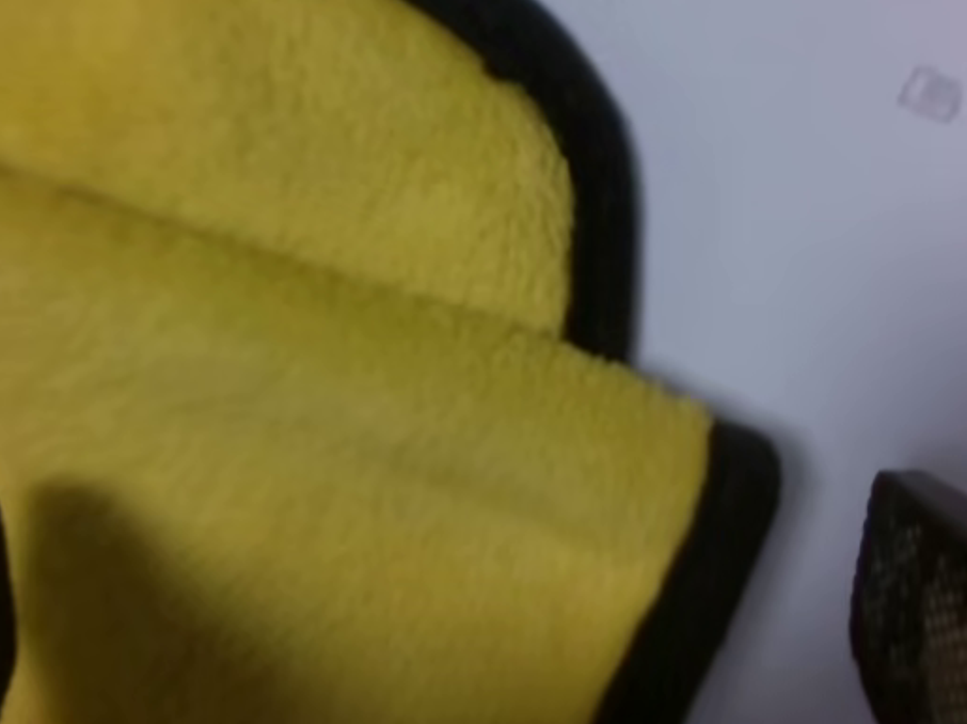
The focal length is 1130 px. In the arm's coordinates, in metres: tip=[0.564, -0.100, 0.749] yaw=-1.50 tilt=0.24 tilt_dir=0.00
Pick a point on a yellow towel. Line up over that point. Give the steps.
Yellow towel: pixel (183, 247)
Spot straight below the gripper: (424, 532)
Gap right in the picture ≈ -0.028 m
Gap up in the picture ≈ 0.033 m
Picture right, in the arm's axes = (cos(yaw), sin(yaw)) = (cos(-1.50), sin(-1.50)) = (0.071, -0.997)
Picture up, in the arm's axes = (-sin(yaw), cos(yaw)) = (0.997, 0.071)
Move = gap right × picture right + gap up × picture up = -0.028 × (0.071, -0.997) + 0.033 × (0.997, 0.071) = (0.031, 0.030) m
New position = tip + move = (0.564, -0.100) + (0.031, 0.030) = (0.595, -0.070) m
Length of the move = √(0.031² + 0.030²) = 0.043 m
Lined up before moving (within 0.02 m)? 0.043 ≥ 0.02, so no
